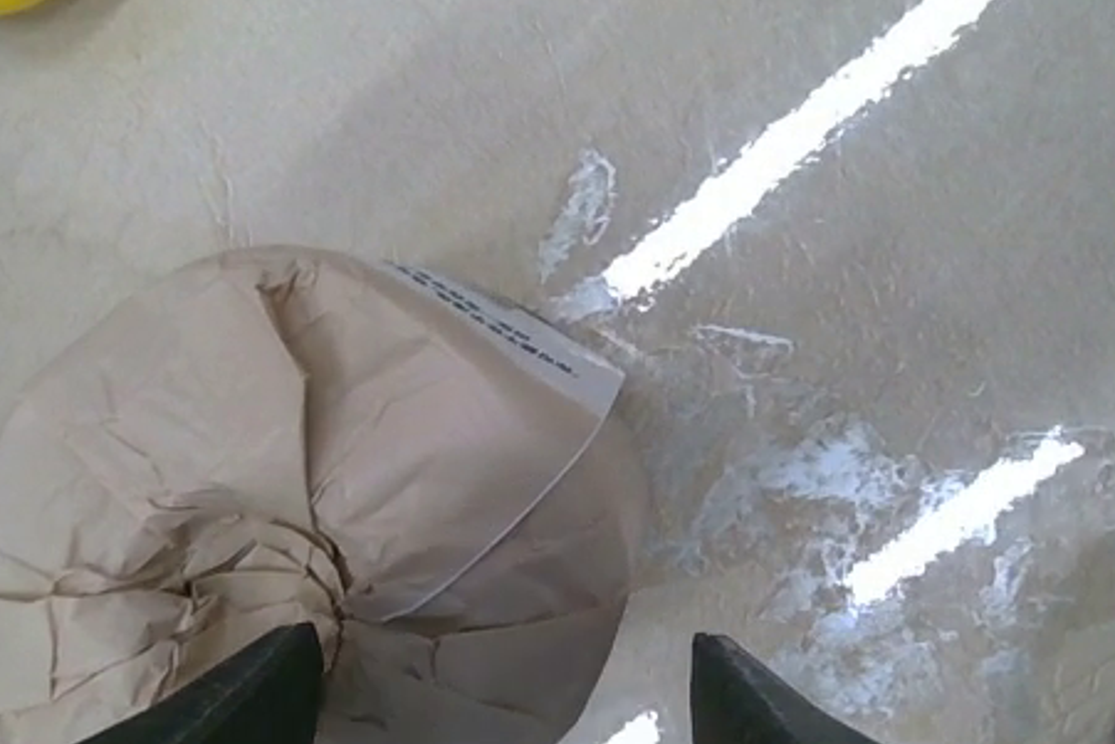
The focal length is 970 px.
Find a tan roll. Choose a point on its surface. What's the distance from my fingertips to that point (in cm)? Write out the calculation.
Where the fingertips would meet: at (501, 651), depth ≈ 14.8 cm
Tan roll: at (292, 507), depth ≈ 13.9 cm
Forward = object depth − fingertip depth = 13.9 − 14.8 = -0.9 cm
Right of the fingertips ≈ -3.0 cm
Down from the fingertips ≈ -2.2 cm
Total distance = √(forward² + right² + down²) = √((-0.9)² + (-3.0)² + (-2.2)²) = 3.8 cm
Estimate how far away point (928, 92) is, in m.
0.220
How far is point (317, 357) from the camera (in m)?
0.134
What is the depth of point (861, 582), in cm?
24.0
